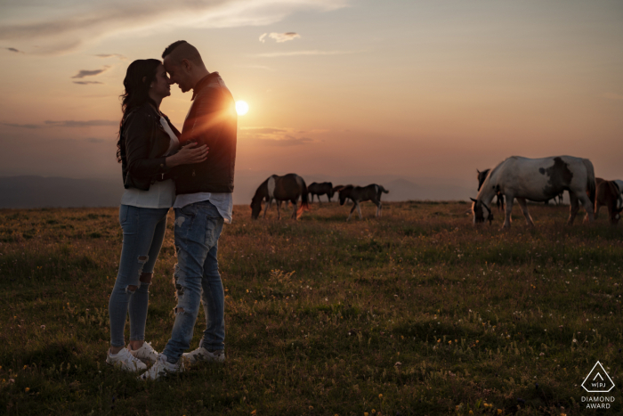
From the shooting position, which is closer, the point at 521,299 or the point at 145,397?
the point at 145,397

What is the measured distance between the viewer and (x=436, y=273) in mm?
7695

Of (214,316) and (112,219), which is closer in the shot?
(214,316)

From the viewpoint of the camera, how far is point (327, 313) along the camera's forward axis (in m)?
5.70

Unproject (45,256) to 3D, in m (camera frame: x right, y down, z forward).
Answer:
(-5.69, 1.03, 8.79)

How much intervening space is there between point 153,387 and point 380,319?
9.57 ft

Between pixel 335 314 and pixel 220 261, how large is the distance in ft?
12.8

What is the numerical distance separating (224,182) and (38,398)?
250cm

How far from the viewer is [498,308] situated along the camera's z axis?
5.84 meters

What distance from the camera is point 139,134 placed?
3.66 meters

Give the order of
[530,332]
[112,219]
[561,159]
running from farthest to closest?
[112,219], [561,159], [530,332]

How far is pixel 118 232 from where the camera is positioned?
1355 cm

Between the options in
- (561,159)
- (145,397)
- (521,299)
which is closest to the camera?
(145,397)

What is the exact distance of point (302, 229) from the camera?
12898 millimetres

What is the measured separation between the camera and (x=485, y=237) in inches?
440

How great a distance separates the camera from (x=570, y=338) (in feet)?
15.9

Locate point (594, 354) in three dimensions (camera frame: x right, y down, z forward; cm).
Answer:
(298, 154, 434)

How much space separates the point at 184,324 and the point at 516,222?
1636 cm

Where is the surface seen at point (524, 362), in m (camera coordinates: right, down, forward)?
(2.20, 1.59, 4.24)

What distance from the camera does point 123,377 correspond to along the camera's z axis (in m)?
3.88

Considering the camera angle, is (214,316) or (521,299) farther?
(521,299)

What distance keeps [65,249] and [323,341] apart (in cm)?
747

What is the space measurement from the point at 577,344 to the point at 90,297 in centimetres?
681
